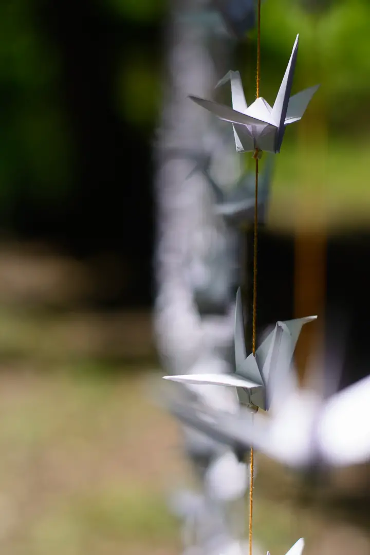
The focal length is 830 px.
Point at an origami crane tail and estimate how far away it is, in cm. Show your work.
Location: (284, 98)
Opposite edges: (276, 151), (297, 35)
Apparent size = sqrt((297 - 276)**2 + (151 - 35)**2) = 118 px
True size ~ 6.0 cm
Depth = focal length * true size / apparent size = 830 * 6.0 / 118 = 42.2 cm
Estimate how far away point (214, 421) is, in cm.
53.4
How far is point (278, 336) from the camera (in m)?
0.443
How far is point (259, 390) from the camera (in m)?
0.438
